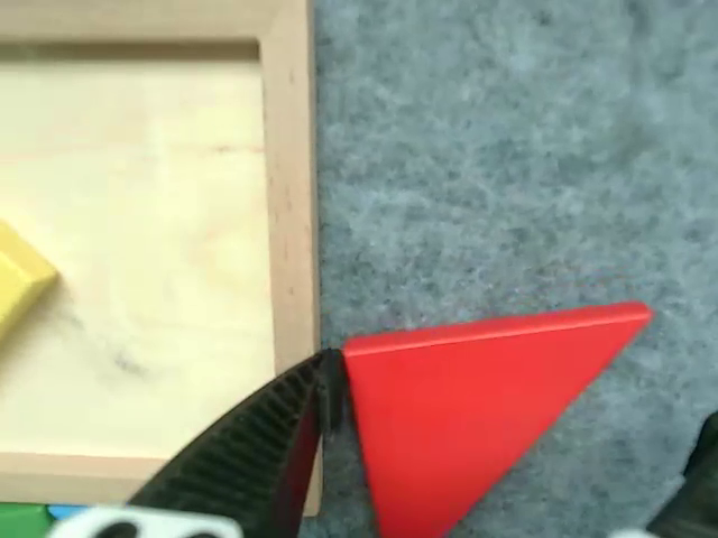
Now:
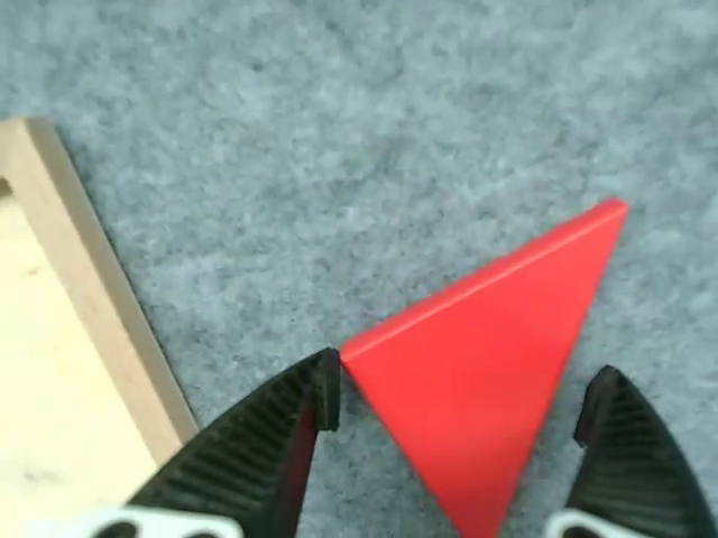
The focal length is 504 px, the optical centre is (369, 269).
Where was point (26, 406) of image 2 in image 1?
[152, 283]
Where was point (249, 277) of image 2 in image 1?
[441, 226]
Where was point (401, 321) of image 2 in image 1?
[582, 317]
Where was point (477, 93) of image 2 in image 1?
out of view
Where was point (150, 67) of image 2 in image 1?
out of view
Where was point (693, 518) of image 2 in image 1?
on the gripper
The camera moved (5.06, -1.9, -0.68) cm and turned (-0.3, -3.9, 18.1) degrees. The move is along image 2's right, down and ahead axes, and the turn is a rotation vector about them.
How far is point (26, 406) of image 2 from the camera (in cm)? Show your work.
In image 1: (152, 283)
Lens distortion: small
With the camera's turn undone = (152, 283) rotated by (0.3, 3.9, -18.1) degrees = (205, 340)
Shift in x = 205 - 26 = 179 px
Pixels from centre = 205 - 369 = -164 px
Depth = (focal length · move right - pixels from centre · move ahead) / shift = (504 · 5.06 - (-164) · (-0.68)) / 179 = (2550.24 - 111.52) / 179 = 2438.72 / 179 = 13.6 cm
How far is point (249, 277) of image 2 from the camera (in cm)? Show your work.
In image 1: (441, 226)
Lens distortion: small
With the camera's turn undone = (441, 226) rotated by (0.3, 3.9, -18.1) degrees = (458, 197)
Shift in x = 458 - 249 = 209 px
Pixels from centre = 458 - 369 = 89 px
Depth = (focal length · move right - pixels from centre · move ahead) / shift = (504 · 5.06 - 89 · (-0.68)) / 209 = (2550.24 - (-60.52)) / 209 = 2610.76 / 209 = 12.5 cm
